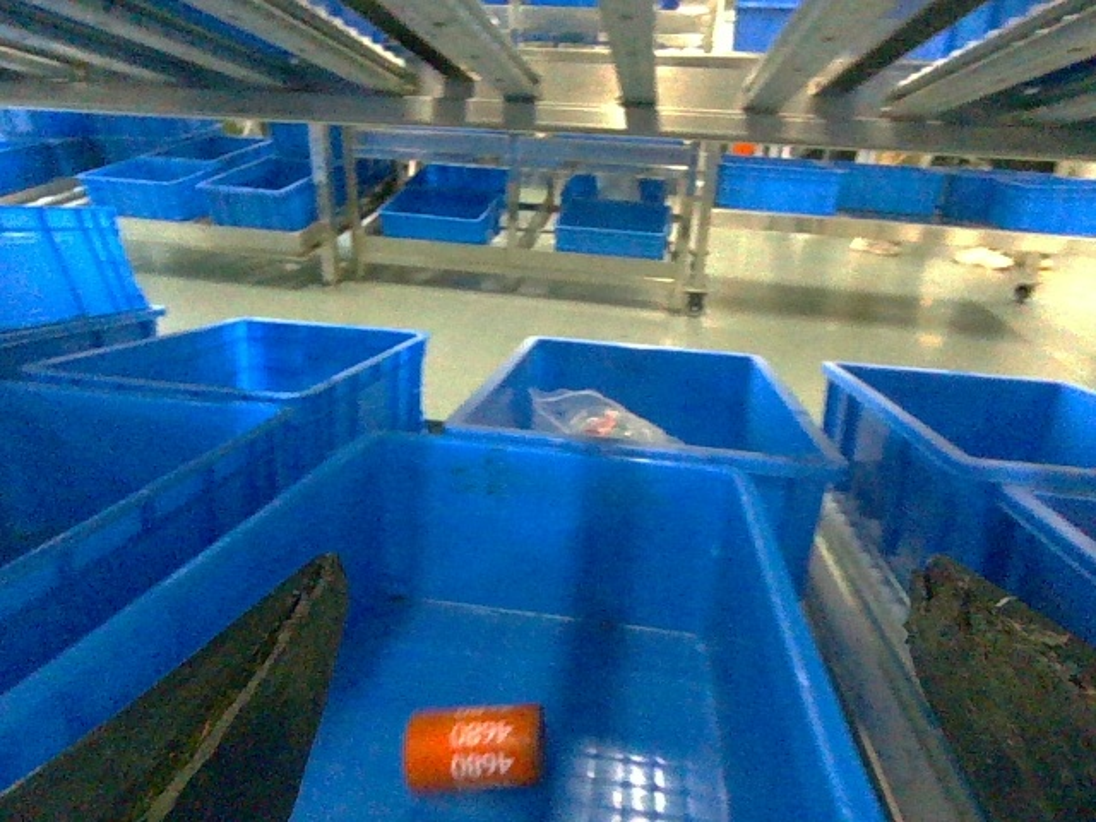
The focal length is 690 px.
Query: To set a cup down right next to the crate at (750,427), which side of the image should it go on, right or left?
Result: right
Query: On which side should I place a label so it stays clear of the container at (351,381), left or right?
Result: right
